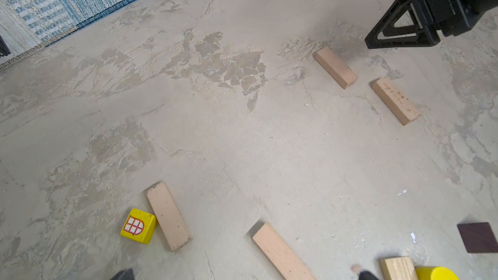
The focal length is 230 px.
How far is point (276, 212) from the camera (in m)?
0.294
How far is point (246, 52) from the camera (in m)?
0.418
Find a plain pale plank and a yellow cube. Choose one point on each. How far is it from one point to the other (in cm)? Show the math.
Plain pale plank: pixel (292, 268), depth ≈ 25.4 cm
Yellow cube: pixel (141, 223), depth ≈ 26.9 cm
Offset across the image ≈ 17.5 cm
Depth offset = 26.9 − 25.4 = 1.5 cm
Distance = √(offset across the image² + depth offset²) = √(17.5² + 1.5²) = 17.6 cm
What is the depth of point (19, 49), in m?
0.422
